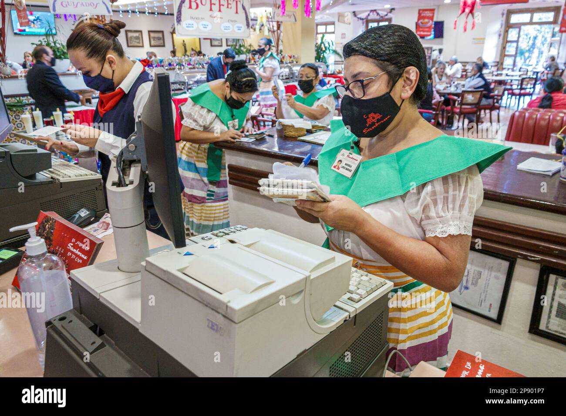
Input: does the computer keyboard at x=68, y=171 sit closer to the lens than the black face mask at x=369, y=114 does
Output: no
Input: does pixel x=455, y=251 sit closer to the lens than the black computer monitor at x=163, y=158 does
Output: no
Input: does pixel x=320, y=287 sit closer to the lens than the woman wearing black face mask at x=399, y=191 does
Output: yes
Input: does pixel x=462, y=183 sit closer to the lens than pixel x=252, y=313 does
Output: no
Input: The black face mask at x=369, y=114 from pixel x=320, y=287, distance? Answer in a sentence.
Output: A straight line from the black face mask at x=369, y=114 to pixel x=320, y=287 would be 21.0 inches long.
